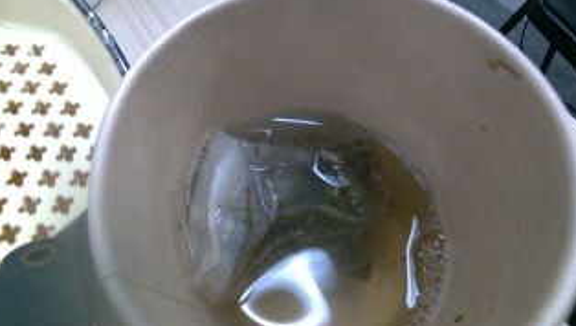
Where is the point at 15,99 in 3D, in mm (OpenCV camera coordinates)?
(-110, -26, 154)

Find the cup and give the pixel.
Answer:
(342, 61)

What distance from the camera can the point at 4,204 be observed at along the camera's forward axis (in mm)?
134

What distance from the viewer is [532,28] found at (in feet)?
4.284

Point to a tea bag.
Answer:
(287, 211)

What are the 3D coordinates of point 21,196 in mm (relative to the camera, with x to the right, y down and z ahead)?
(-94, 12, 136)

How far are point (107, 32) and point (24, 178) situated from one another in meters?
0.062

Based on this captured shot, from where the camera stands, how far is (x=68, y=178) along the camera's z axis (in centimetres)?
14.1

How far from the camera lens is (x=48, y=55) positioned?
6.54 inches

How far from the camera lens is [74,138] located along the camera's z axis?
0.149 m

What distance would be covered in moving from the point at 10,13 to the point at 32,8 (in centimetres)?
1.2

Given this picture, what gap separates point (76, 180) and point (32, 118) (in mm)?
34

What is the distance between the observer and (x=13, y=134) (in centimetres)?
14.7

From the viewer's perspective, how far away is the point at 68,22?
6.21 inches

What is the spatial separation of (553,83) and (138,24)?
1.299m

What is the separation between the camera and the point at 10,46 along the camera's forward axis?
0.550ft
